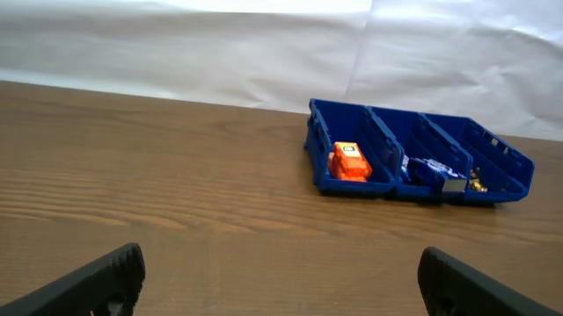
Prompt: For this image, determine the depth of the creased white backdrop at x=263, y=53. (Unit: inches) Return JSON.
Response: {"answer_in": 20.8}

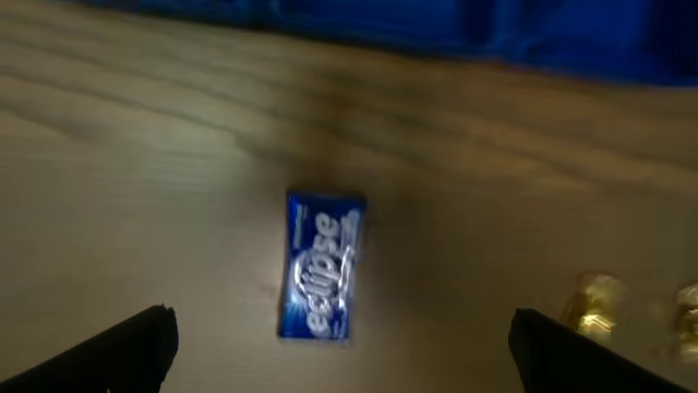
Prompt: For this image, determine the depth of the blue packet at x=322, y=268. (Unit: inches) Return JSON.
Response: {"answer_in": 6.7}

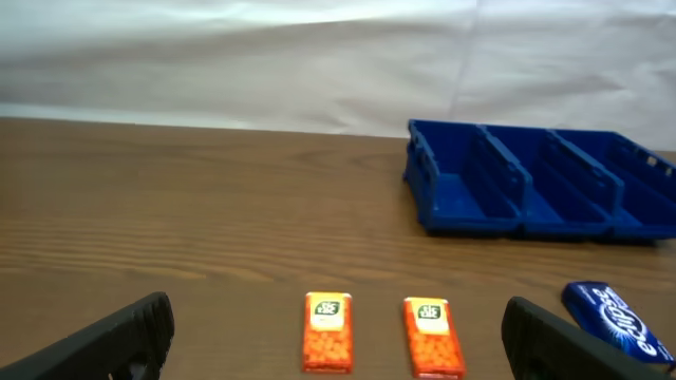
Prompt: For this image, determine the depth of the creased white sheet at x=212, y=53. (Unit: inches) Return JSON.
Response: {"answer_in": 20.5}

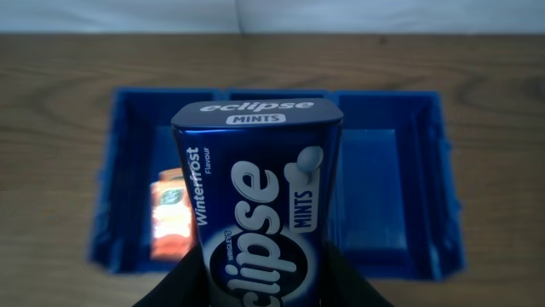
Prompt: For this image, determine the depth of the spot at pixel x=55, y=88. (Unit: inches) Return JSON.
Response: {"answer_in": 13.5}

